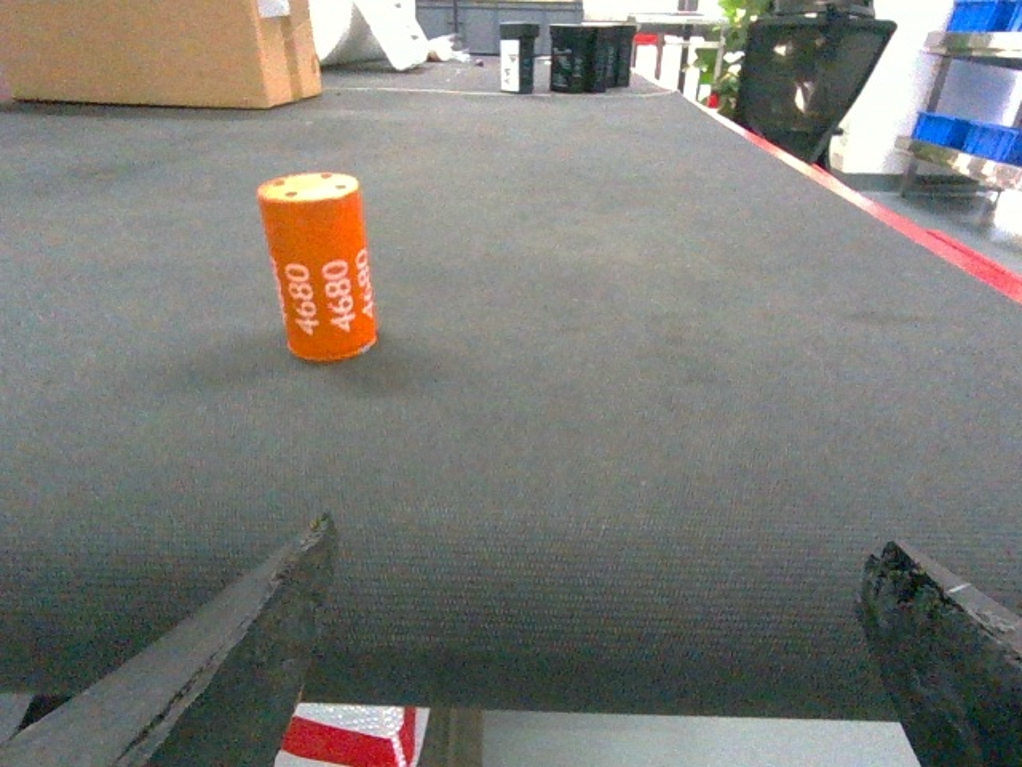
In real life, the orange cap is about 92 mm long.
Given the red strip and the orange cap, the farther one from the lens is the red strip.
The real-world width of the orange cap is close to 45 mm.
